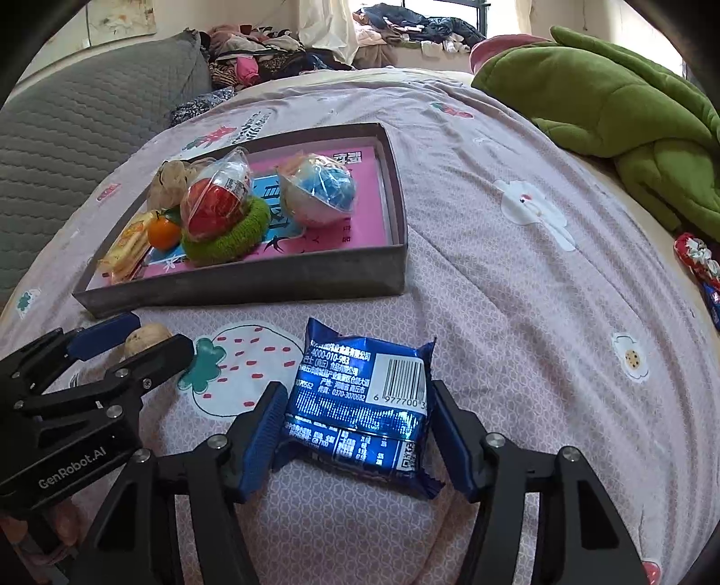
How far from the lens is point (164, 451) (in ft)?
0.330

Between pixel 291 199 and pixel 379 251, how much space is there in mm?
71

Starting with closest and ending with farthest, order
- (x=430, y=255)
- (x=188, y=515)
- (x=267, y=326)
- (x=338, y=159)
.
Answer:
(x=188, y=515), (x=267, y=326), (x=430, y=255), (x=338, y=159)

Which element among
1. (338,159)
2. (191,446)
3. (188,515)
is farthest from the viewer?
(338,159)

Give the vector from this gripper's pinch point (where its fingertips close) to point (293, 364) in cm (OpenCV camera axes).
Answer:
(-3.2, -1.3, 0.0)

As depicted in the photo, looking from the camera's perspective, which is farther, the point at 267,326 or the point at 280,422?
the point at 267,326

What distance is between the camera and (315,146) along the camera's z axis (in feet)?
0.908

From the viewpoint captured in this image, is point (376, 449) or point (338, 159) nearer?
point (376, 449)

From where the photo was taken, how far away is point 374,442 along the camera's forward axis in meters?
0.089

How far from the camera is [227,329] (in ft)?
0.488

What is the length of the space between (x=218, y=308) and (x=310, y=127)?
343 millimetres

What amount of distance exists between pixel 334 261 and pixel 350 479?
0.103 metres

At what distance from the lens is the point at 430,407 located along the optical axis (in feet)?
0.332

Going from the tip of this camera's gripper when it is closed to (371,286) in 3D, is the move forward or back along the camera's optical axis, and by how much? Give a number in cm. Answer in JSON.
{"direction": "forward", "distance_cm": 2.4}

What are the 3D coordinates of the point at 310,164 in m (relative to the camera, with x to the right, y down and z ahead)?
(-0.030, -0.097, 0.159)

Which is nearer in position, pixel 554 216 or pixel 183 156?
pixel 554 216

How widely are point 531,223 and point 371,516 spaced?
220 millimetres

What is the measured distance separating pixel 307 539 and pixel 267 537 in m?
0.017

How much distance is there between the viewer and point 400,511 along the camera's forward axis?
0.086 m

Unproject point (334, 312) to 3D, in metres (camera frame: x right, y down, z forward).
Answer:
(-0.013, -0.001, 0.150)

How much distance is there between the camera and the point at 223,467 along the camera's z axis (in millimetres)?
65

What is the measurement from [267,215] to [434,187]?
0.470 ft

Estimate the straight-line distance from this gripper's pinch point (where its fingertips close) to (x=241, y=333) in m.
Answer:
0.073

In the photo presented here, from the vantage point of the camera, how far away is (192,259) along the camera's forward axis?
0.176 meters

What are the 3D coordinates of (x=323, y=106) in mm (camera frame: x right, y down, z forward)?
(-64, -398, 415)

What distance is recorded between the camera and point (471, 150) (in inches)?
10.30

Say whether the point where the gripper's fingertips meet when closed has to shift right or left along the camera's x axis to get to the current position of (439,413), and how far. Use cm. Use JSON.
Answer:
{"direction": "right", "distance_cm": 2.9}
